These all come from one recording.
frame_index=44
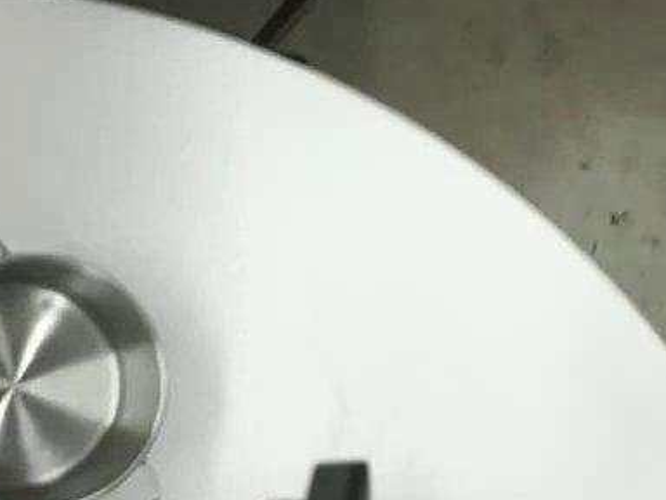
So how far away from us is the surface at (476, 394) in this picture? 595 mm
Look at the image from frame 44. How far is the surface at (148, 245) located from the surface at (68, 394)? 75 mm
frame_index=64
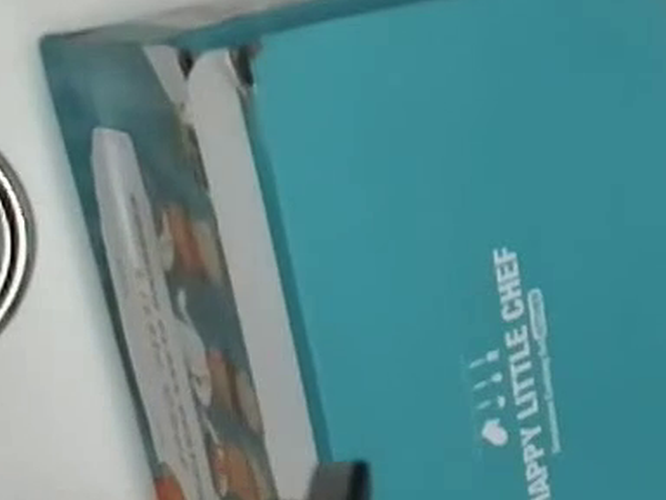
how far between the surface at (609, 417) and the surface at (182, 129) 155 mm
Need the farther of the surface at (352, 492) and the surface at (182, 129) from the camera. The surface at (182, 129)
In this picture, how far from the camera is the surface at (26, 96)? 475 mm
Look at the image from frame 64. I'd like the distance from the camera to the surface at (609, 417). 389 mm
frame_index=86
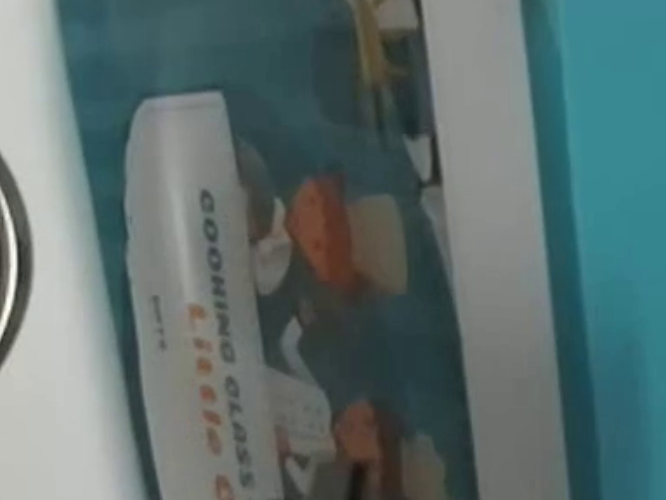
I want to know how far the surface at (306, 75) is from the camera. 243 mm
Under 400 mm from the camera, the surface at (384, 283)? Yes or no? Yes
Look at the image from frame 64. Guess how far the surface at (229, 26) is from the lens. 329 mm
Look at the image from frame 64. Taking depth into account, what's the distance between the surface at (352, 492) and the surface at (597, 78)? 248 mm
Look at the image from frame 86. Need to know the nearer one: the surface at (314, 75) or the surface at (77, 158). The surface at (314, 75)
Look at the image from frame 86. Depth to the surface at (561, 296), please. 199 mm
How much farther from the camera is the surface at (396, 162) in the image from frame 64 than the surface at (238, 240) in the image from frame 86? 55 mm
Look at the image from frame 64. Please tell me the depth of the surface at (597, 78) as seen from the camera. 368 mm
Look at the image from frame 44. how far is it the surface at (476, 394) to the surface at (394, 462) 52 mm
